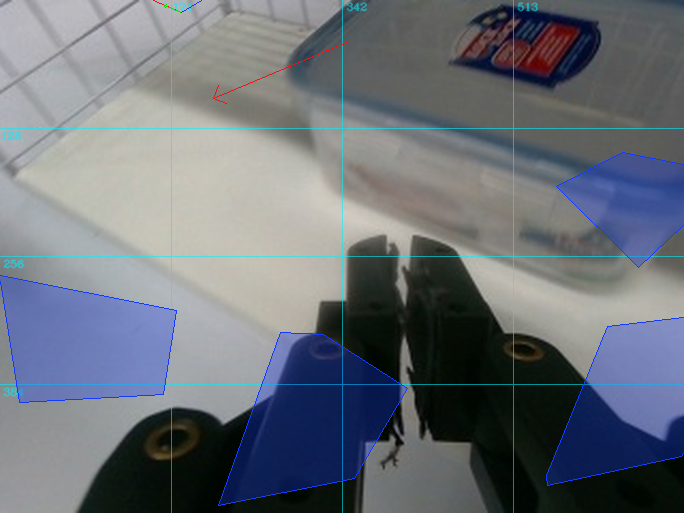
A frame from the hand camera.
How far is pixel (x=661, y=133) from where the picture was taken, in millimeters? 108 mm
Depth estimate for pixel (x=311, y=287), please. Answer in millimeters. 158 mm
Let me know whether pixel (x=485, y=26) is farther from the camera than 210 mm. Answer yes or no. no
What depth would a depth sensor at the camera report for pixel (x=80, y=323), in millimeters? 179 mm
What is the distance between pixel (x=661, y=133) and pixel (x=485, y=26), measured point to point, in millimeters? 63 mm
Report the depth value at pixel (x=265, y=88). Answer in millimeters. 230 mm
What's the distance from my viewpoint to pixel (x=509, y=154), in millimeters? 114 mm
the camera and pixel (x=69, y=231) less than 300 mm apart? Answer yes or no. yes
